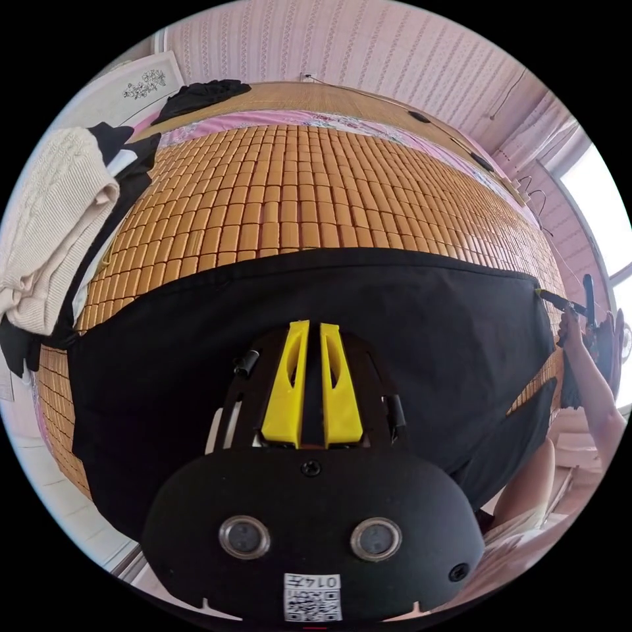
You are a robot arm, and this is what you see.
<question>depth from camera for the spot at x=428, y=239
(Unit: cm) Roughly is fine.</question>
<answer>around 24 centimetres</answer>
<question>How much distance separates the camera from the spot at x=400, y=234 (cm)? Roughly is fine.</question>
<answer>around 23 centimetres</answer>
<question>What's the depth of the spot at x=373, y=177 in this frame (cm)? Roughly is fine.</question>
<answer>around 25 centimetres</answer>
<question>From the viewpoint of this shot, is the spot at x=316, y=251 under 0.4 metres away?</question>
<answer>yes</answer>
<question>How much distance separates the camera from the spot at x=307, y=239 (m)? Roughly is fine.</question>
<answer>around 0.20 metres</answer>
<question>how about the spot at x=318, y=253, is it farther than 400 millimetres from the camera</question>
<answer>no</answer>
